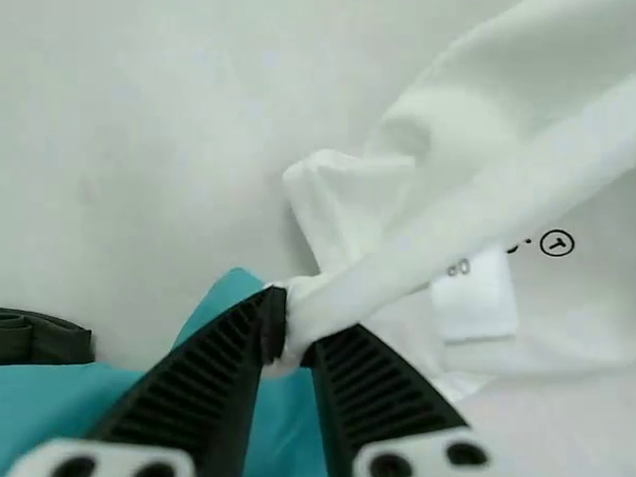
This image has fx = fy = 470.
What's the depth to the surface at <351, 291>? Tell me briefly.

Its depth is about 12.1 centimetres.

Give the 3D distance separating the surface at <634, 337> and the surface at <613, 362>. Tell me briefly.

It comes to 1.3 centimetres.

How far does the surface at <634, 337> lie from the point of view of this shot? Tell me briefly.

Maybe 19.0 centimetres.

If you measured straight from the surface at <183, 191> to the surface at <44, 187> with a ruler, what would you get? Tell me briefly.

approx 9.8 centimetres

I'd like the distance from the camera to the surface at <613, 362>. Tell me briefly.

Around 19.3 centimetres.

